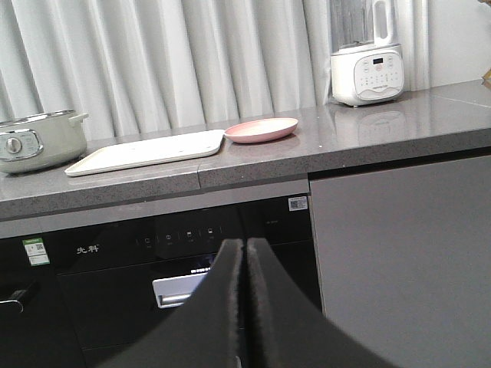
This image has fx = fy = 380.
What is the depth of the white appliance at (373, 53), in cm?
116.2
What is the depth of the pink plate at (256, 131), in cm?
99.7
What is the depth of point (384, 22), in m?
1.208
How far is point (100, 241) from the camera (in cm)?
86.2
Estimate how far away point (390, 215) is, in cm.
83.2
